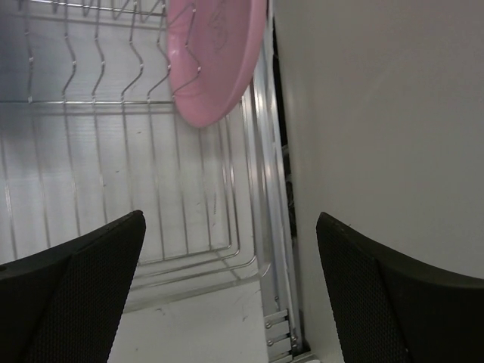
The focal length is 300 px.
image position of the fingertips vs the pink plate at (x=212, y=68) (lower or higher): lower
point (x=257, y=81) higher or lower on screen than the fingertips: higher
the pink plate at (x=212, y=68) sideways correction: left 2.4 cm
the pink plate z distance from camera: 29.4 cm
